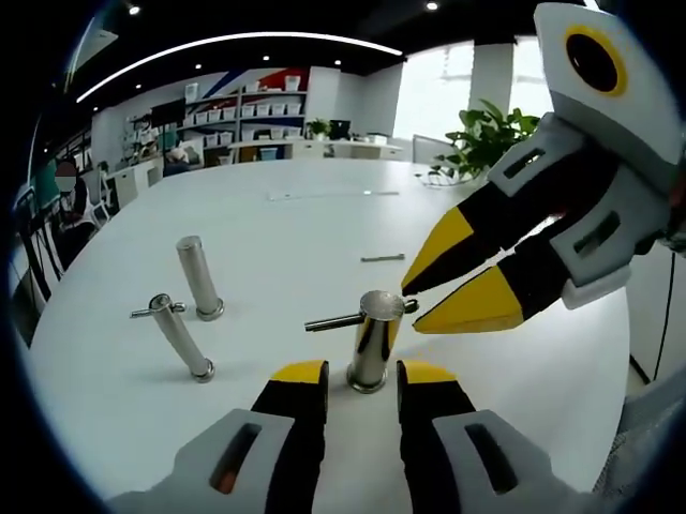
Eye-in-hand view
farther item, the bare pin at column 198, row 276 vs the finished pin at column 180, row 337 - the bare pin
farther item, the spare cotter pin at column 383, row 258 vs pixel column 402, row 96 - pixel column 402, row 96
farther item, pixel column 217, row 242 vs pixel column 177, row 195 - pixel column 177, row 195
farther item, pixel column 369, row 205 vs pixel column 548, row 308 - pixel column 369, row 205
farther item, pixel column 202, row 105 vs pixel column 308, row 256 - pixel column 202, row 105
